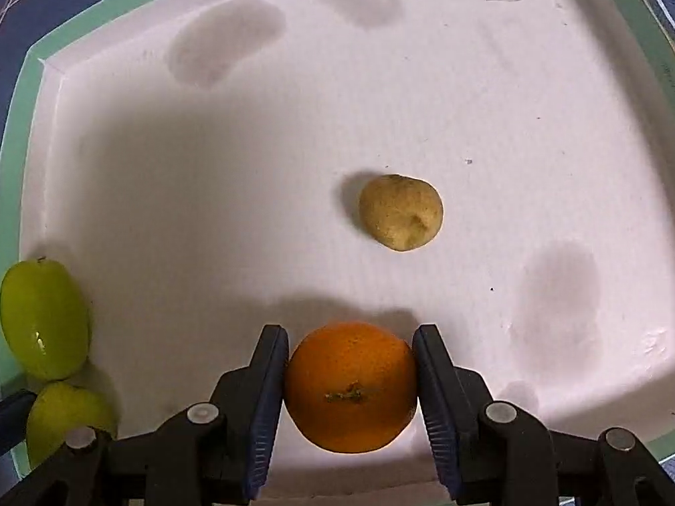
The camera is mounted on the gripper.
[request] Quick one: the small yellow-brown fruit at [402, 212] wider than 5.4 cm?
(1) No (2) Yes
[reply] (1) No
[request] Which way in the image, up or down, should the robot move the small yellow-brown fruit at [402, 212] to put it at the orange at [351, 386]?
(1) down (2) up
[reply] (1) down
